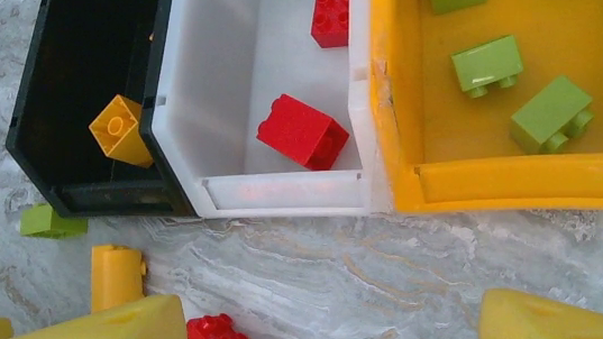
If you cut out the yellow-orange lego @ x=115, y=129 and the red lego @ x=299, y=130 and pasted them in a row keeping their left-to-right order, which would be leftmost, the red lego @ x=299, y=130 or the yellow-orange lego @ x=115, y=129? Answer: The yellow-orange lego
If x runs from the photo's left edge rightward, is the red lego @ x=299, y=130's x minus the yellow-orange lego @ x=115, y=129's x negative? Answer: No
